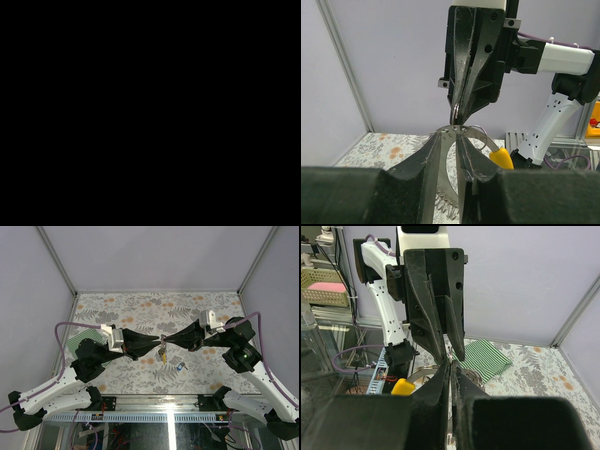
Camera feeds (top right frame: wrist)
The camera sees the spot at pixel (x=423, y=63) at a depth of 30 in.
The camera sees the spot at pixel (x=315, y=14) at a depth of 28 in.
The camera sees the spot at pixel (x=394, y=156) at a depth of 31 in.
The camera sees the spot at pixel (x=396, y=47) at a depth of 30 in.
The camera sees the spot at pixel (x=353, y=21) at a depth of 29 in.
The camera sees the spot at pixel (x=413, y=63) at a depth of 31 in.
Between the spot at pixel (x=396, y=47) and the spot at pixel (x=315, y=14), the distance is 13 in.
